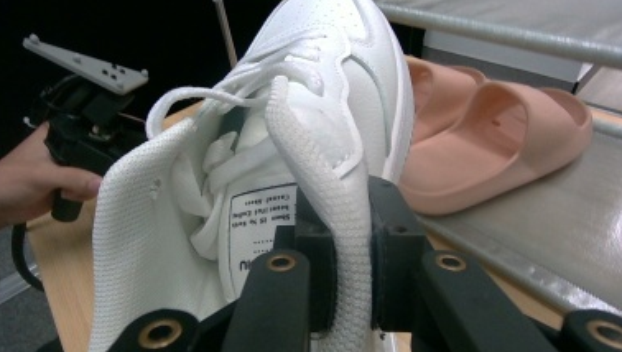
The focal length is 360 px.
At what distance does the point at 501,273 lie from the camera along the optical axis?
0.959 ft

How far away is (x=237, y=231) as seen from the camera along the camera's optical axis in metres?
0.12

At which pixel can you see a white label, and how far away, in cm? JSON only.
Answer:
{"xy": [259, 222], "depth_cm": 11.8}

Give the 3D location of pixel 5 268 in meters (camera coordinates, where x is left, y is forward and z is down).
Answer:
(1.007, 1.172, 0.307)

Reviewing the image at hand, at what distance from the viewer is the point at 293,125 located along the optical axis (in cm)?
8.8

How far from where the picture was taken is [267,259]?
72 mm

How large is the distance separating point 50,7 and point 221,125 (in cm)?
86.8

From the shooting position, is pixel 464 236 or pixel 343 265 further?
pixel 464 236

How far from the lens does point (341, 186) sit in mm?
85

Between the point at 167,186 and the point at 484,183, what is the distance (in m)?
0.30

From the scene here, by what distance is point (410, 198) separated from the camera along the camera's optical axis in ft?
1.09

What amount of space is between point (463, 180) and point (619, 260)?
0.14 metres

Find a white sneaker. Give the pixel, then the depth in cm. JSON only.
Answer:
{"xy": [328, 94], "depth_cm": 10.9}

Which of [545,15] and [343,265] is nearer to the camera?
[343,265]

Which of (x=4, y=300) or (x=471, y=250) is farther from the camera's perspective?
(x=4, y=300)

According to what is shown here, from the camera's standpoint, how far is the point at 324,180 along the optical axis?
8.4 cm

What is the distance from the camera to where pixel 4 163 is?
0.30 meters

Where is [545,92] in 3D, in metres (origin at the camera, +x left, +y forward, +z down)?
(-0.266, 0.404, -0.094)

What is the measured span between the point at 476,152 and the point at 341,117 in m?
0.31
